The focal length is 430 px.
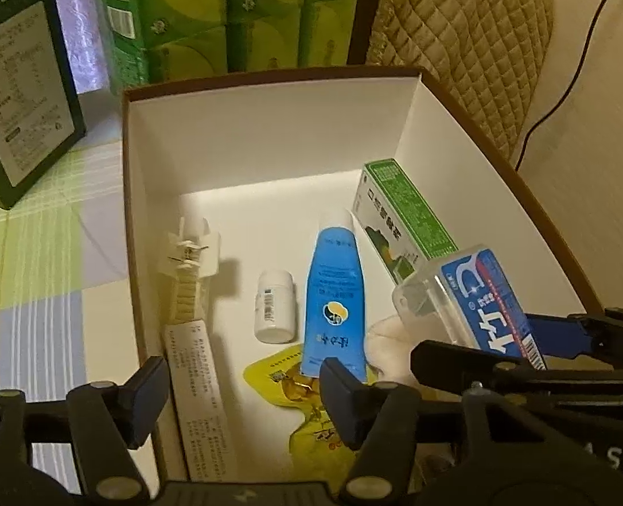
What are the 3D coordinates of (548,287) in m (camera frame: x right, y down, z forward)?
(0.157, 0.021, 0.251)

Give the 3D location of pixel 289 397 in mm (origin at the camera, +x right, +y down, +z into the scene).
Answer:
(-12, 88, 252)

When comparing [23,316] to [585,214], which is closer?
[23,316]

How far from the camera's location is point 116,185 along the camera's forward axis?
1.121 ft

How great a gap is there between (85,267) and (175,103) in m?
0.140

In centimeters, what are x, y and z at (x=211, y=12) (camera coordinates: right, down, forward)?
(-6.7, -17.6, 27.3)

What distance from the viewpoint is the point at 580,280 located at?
22.3 centimetres

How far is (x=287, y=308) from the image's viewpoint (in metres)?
0.284

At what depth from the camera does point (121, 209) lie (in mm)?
327

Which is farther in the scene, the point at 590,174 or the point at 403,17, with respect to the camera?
the point at 590,174

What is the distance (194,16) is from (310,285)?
20.9 cm

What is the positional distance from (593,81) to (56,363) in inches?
30.98

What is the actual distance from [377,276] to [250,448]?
16.0cm

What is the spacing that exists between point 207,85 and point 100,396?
23.1 centimetres

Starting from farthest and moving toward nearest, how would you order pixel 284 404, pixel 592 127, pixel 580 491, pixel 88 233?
pixel 592 127 > pixel 88 233 > pixel 284 404 > pixel 580 491

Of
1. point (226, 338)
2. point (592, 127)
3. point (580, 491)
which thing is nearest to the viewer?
point (580, 491)

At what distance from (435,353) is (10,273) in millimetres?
304

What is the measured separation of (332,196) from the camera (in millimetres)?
369

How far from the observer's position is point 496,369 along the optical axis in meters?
0.130

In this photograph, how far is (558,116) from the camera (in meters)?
0.636

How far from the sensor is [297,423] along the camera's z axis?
0.254 m

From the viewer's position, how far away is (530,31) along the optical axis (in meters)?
0.545

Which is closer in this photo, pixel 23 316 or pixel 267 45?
pixel 23 316
